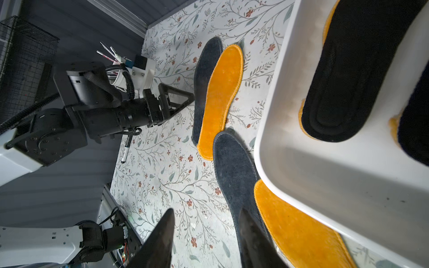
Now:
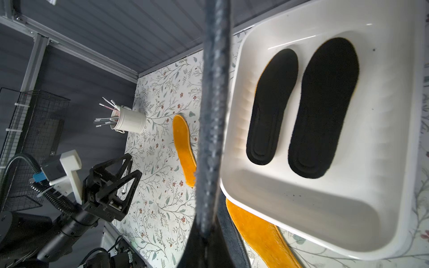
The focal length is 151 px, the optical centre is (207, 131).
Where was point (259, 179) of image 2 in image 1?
[317, 165]
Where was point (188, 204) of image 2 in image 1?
[197, 185]
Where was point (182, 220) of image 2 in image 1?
[188, 203]
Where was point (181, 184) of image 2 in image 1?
[190, 159]
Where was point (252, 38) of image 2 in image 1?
out of view
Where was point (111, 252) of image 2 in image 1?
[106, 223]
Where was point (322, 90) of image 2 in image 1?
out of view
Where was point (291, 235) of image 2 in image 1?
[372, 262]
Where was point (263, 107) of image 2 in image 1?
[344, 46]
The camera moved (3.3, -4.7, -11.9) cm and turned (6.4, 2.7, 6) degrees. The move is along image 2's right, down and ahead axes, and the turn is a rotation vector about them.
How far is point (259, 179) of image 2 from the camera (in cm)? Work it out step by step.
In image 1: (317, 165)
Lens distortion: small
With the camera's turn undone = (317, 165) rotated by (-6.4, -2.7, -6) degrees = (313, 170)
Disparity in x = 313 - 259 = 54 px
Pixels from centre = 313 - 207 = 106 px
Depth = (focal length * move right - pixels from centre * move ahead) / disparity = (151 * 3.3 - 106 * (-11.9)) / 54 = (498.3 - (-1261.4)) / 54 = 1759.7 / 54 = 32.6 cm
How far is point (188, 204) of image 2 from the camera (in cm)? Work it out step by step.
In image 1: (197, 185)
Lens distortion: small, but non-square pixels can throw off triangulation
Depth by eye ~ 44.7 cm
